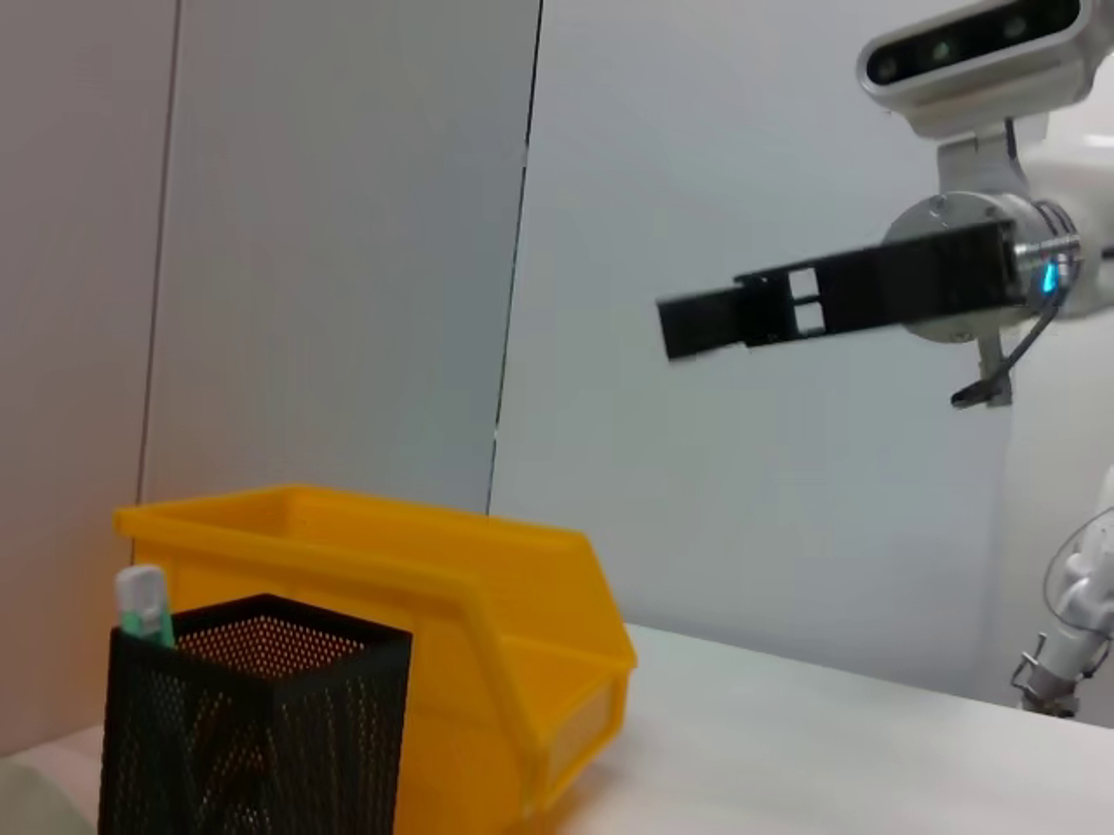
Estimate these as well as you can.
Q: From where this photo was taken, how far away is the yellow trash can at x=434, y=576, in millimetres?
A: 428mm.
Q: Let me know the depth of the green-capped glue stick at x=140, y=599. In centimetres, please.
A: 34.9cm.
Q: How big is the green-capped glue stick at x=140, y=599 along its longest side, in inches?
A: 1.0in.
